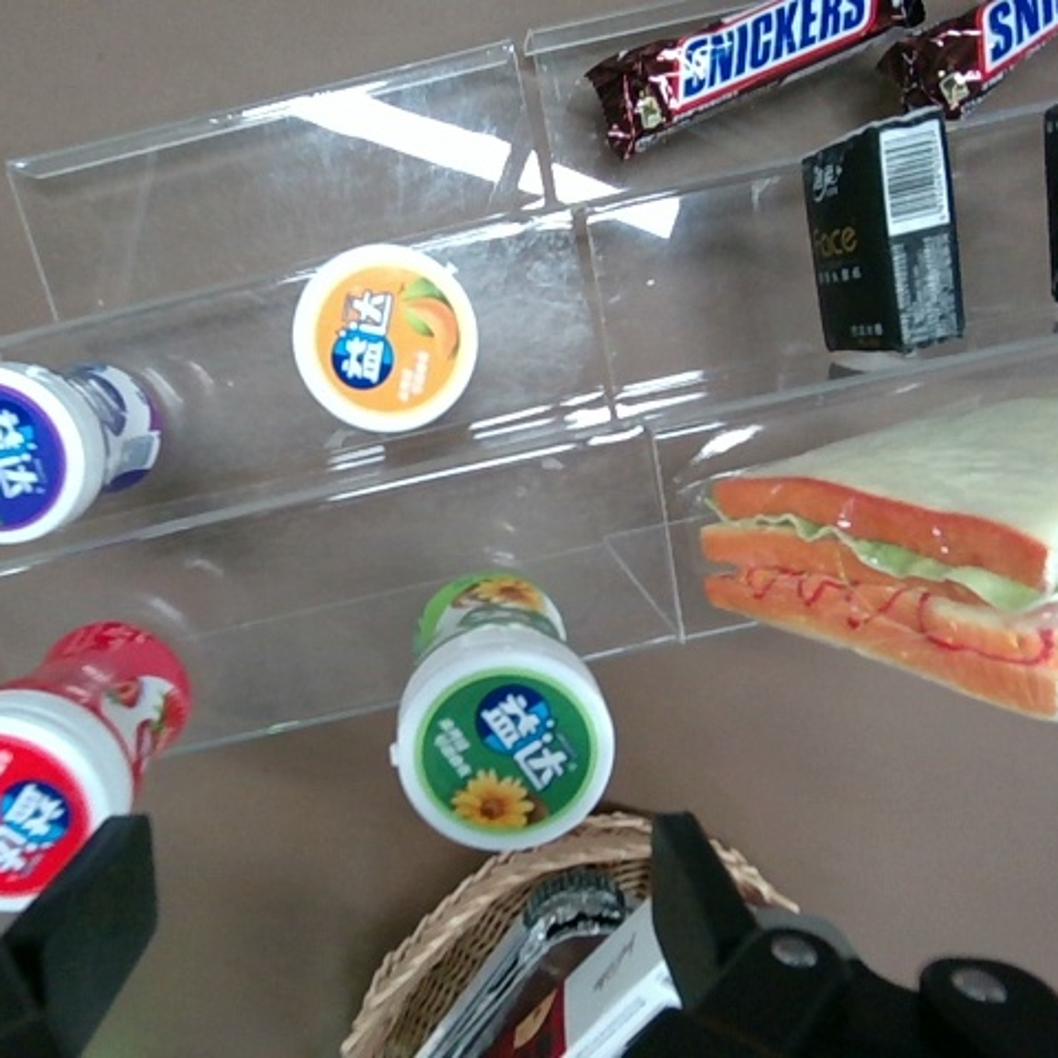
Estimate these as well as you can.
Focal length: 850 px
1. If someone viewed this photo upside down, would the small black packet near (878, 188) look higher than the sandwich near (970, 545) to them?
No
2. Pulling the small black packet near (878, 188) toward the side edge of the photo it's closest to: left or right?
Right
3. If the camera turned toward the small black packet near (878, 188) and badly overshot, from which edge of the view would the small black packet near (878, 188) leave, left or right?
Left
